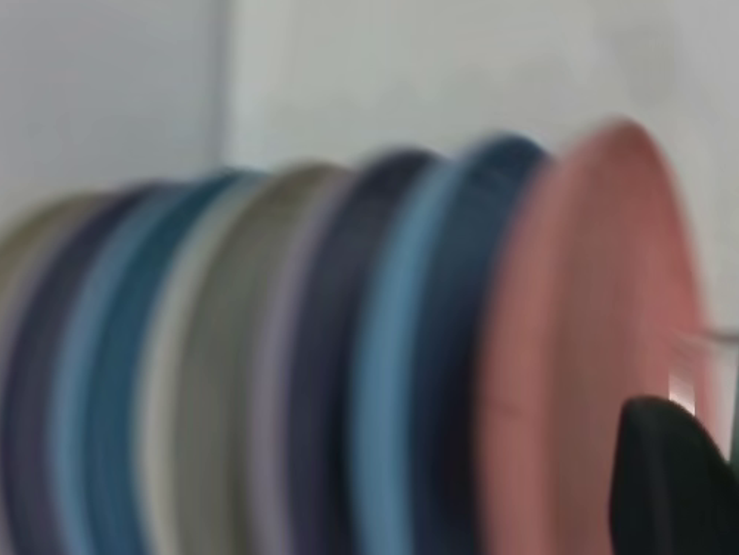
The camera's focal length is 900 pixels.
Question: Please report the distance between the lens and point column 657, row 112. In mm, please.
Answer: 375 mm

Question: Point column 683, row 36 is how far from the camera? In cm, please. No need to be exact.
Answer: 37 cm

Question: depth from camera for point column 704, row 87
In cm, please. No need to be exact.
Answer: 36 cm

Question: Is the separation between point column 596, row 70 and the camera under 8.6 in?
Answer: no

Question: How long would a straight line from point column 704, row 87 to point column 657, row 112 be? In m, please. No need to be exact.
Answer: 0.02 m

